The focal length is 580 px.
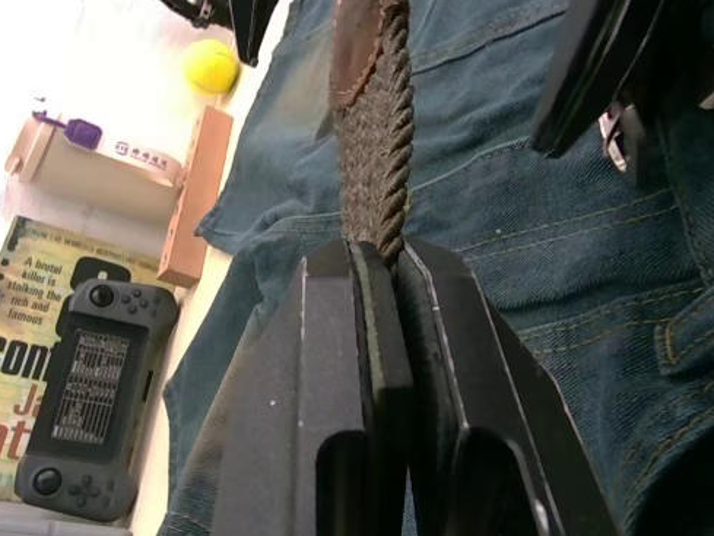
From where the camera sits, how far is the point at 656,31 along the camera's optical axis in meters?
0.13

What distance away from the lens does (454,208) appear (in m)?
0.23

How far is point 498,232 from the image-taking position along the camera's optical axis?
20.8 cm

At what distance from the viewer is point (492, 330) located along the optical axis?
0.225 feet

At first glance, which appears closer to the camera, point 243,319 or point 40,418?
point 243,319

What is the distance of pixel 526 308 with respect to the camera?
189 mm

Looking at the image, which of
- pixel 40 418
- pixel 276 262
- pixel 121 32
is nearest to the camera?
pixel 276 262

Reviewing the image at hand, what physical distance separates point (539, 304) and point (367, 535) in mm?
135

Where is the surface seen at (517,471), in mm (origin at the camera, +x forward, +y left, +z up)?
(57, -16, -20)

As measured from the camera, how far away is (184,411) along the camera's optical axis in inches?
17.47

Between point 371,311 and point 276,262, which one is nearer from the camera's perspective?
point 371,311

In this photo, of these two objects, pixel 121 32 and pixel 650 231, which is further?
pixel 121 32

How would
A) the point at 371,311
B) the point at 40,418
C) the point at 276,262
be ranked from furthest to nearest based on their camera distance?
the point at 40,418 > the point at 276,262 > the point at 371,311

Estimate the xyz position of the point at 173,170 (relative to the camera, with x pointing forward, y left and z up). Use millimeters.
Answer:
(605, 197, 105)

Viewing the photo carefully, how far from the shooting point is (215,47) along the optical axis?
2.257 ft

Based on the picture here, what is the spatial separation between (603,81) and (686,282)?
5.5 cm

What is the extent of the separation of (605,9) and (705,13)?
40mm

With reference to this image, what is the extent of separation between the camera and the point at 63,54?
2.166 feet

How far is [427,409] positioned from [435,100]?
23.6 centimetres

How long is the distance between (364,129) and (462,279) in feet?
0.16

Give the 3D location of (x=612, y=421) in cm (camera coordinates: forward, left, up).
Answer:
(14.5, -6.4, -3.8)

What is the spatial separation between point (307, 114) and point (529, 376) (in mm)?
390

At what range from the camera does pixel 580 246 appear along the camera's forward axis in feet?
0.58
